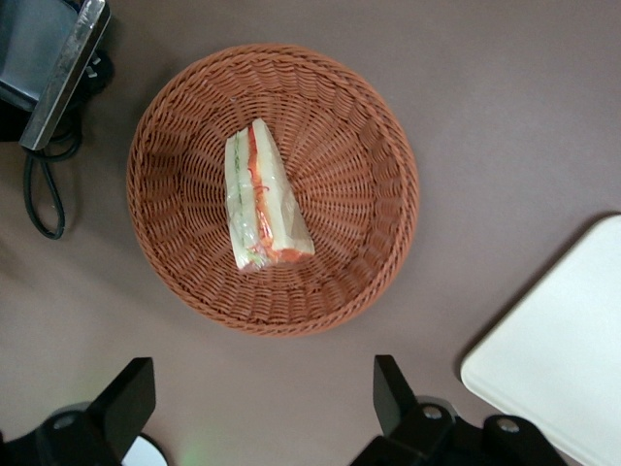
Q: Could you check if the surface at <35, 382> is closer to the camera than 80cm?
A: yes
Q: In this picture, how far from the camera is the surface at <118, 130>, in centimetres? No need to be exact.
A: 43cm
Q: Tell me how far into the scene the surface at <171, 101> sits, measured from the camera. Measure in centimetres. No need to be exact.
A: 36cm
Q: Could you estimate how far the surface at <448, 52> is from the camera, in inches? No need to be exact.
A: 14in
